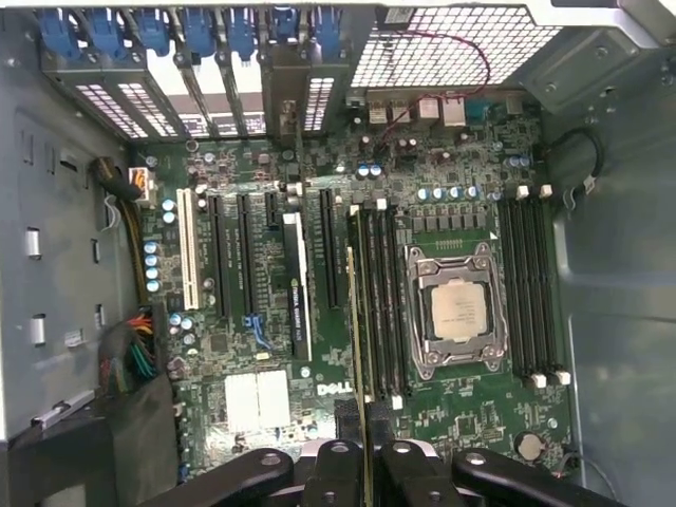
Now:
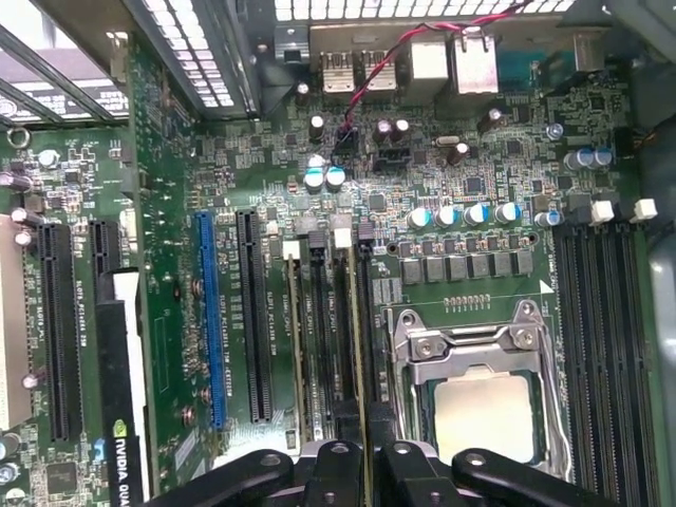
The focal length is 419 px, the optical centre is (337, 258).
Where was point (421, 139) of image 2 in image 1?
[422, 150]
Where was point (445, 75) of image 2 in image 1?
[437, 116]
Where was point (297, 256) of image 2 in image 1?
[357, 213]
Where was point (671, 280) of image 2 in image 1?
[563, 233]
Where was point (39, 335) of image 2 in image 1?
[204, 260]
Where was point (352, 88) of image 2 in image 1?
[385, 121]
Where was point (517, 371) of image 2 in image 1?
[476, 281]
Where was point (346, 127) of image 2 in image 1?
[383, 143]
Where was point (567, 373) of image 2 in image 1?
[506, 284]
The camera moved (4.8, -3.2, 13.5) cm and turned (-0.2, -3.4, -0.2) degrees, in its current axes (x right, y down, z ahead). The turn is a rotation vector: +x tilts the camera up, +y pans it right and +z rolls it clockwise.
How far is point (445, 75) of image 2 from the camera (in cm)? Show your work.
In image 1: (437, 116)
Lens distortion: small
Without the rotation = (437, 116) rotated by (0.2, 3.4, 0.2) degrees = (464, 112)
Disparity in y = 112 - 75 = 37 px
Pixels from centre = 112 - 258 = -146 px
Depth = (focal length * move down - pixels from centre * move ahead) / disparity = (419 * (-3.2) - (-146) * 13.5) / 37 = (-1340.8 - (-1971)) / 37 = 630.2 / 37 = 17.0 cm
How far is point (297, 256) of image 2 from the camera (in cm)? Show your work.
In image 1: (357, 213)
Lens distortion: small
Without the rotation = (357, 213) rotated by (0.2, 3.4, 0.2) degrees = (382, 211)
Disparity in x = 382 - 297 = 85 px
Pixels from centre = 382 - 337 = 45 px
Depth = (focal length * move right - pixels from centre * move ahead) / disparity = (419 * 4.8 - 45 * 13.5) / 85 = (2011.2 - 607.5) / 85 = 1403.7 / 85 = 16.5 cm
